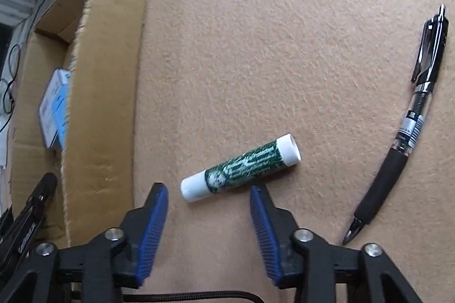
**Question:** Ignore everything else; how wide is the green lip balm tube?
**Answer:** 1.5cm

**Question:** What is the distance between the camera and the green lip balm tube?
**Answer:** 11.2cm

